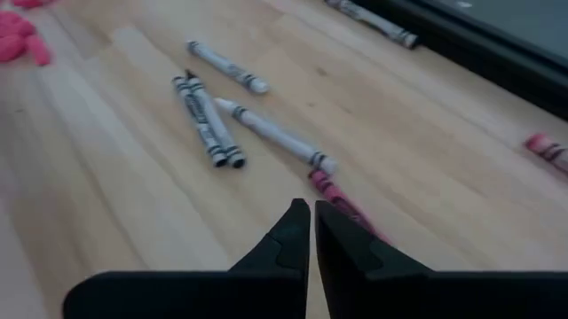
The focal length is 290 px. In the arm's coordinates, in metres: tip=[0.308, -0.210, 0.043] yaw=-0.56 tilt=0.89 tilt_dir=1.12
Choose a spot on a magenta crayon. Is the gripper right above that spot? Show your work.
Magenta crayon: pixel (548, 150)
Going straight down, the gripper lands at: (319, 241)
Offset right in the image ~ 0.122 m
Offset up in the image ~ 0.044 m
Image right, in the arm's axes = (cos(yaw), sin(yaw)) = (cos(-0.56), sin(-0.56)) = (0.847, -0.531)
Image up, in the arm's axes = (-sin(yaw), cos(yaw)) = (0.531, 0.847)
Move = offset right * image right + offset up * image up = 0.122 * (0.847, -0.531) + 0.044 * (0.531, 0.847) = (0.127, -0.028) m
Goal = tip + move = (0.308, -0.210) + (0.127, -0.028) = (0.435, -0.238) m
Length of the move = sqrt(0.127**2 + (-0.028)**2) = 0.130 m
Lined up (within 0.02 m)? 0.130 >= 0.02, so no
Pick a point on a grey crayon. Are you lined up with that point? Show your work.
Grey crayon: pixel (237, 160)
Going straight down, the gripper lands at: (319, 241)
Offset right in the image ~ -0.044 m
Offset up in the image ~ 0.046 m
Image right, in the arm's axes = (cos(yaw), sin(yaw)) = (cos(-0.56), sin(-0.56)) = (0.847, -0.531)
Image up, in the arm's axes = (-sin(yaw), cos(yaw)) = (0.531, 0.847)
Move = offset right * image right + offset up * image up = -0.044 * (0.847, -0.531) + 0.046 * (0.531, 0.847) = (-0.013, 0.062) m
Goal = tip + move = (0.308, -0.210) + (-0.013, 0.062) = (0.295, -0.148) m
Length of the move = sqrt((-0.013)**2 + 0.062**2) = 0.063 m
Lined up (within 0.02 m)? 0.063 >= 0.02, so no
